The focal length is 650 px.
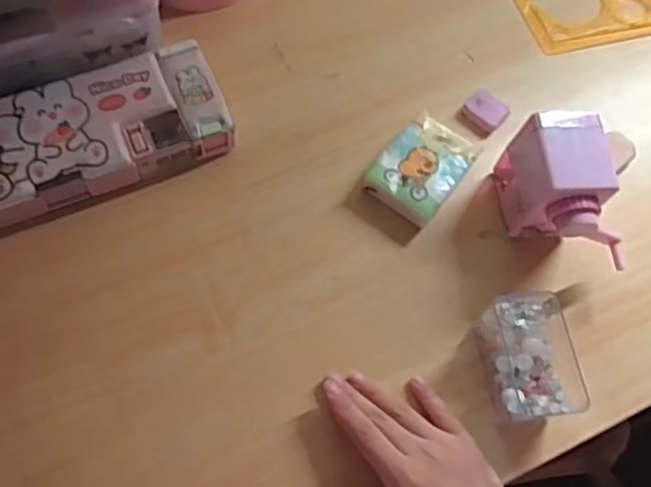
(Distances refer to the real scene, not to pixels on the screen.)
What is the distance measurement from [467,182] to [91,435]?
12.28 inches

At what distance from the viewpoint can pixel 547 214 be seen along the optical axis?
1.392 ft

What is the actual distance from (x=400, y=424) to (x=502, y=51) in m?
0.32

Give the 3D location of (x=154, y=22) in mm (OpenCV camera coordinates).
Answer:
(-126, -163, 458)

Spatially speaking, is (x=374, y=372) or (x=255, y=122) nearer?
(x=374, y=372)

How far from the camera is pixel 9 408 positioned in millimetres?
391

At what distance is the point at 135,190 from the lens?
0.46 m

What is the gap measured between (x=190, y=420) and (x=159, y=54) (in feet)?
0.85

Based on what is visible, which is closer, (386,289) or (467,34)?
(386,289)

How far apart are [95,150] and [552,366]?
32.5 cm

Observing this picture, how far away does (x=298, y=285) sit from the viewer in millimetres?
445

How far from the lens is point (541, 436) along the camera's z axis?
42.4cm

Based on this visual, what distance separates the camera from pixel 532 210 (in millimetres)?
435

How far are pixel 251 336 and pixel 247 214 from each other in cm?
8.8

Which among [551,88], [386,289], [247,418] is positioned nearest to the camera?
[247,418]

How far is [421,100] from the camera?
512 millimetres

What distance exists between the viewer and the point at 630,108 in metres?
0.53

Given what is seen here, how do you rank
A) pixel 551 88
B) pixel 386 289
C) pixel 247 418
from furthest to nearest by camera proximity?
pixel 551 88 → pixel 386 289 → pixel 247 418

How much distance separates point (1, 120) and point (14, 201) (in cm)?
6.4

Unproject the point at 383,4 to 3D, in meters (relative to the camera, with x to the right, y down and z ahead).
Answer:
(0.050, -0.206, 0.548)

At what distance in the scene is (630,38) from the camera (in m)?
0.56

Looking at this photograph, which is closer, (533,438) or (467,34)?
(533,438)

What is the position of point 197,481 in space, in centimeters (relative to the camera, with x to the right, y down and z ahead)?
(-7.7, 14.1, 39.1)
